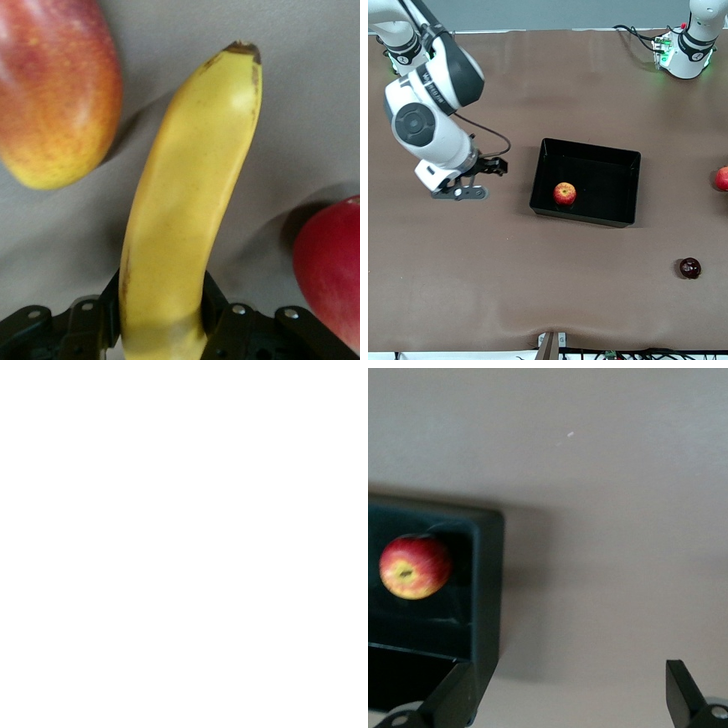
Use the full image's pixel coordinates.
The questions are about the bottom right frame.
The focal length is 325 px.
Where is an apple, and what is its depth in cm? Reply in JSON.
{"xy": [415, 565], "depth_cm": 35.9}
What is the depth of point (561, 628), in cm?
43.6
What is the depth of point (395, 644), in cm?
45.0
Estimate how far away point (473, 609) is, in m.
0.323
